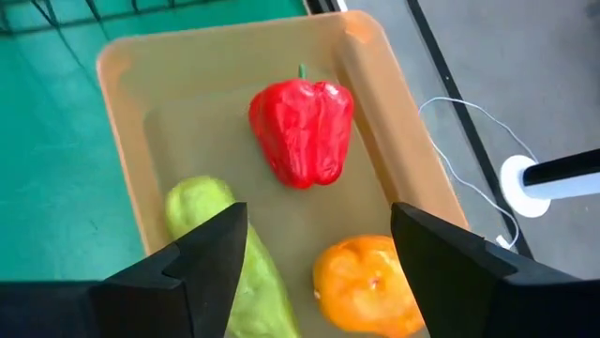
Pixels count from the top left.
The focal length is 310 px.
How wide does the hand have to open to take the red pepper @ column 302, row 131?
~69 millimeters
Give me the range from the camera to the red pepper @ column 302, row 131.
~191 millimeters
